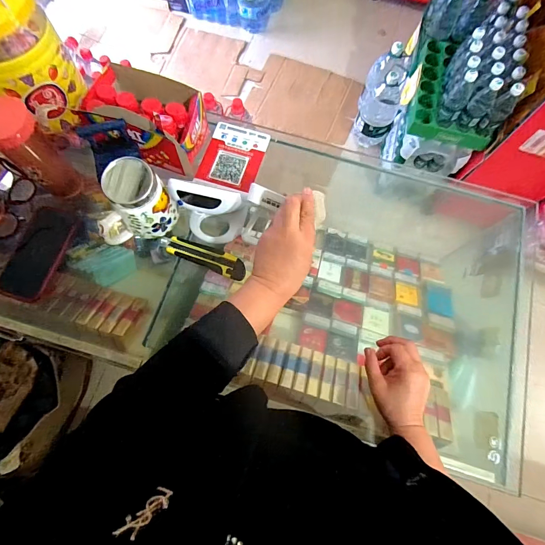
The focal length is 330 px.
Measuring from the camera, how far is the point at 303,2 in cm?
182.4

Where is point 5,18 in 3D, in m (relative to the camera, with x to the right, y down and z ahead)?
(-0.350, -0.334, 0.427)

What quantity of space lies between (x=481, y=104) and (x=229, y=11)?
1.366 m

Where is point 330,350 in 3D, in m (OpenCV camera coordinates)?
(0.115, 0.154, 0.641)

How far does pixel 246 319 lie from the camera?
404 mm

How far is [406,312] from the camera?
738mm

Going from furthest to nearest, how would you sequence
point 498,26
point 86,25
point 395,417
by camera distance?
point 86,25
point 498,26
point 395,417

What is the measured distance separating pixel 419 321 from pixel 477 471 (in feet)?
0.993

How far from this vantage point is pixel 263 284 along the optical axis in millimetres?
427

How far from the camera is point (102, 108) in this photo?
0.513 m

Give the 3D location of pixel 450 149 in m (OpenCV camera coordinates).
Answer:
(0.668, -0.459, 1.219)

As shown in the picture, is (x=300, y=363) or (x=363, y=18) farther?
(x=363, y=18)

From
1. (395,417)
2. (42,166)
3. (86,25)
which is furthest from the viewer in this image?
(86,25)

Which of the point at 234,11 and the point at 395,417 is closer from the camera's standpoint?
the point at 395,417

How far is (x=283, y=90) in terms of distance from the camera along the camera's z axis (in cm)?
167.4

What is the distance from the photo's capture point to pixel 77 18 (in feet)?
5.476

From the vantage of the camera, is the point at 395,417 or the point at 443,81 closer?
the point at 395,417

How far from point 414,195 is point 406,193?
33 millimetres

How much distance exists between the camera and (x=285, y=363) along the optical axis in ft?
1.930

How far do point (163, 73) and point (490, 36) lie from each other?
1418mm

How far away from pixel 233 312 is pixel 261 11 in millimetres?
1869

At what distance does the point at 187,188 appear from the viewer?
1.506 ft

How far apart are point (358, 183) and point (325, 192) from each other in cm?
17.3
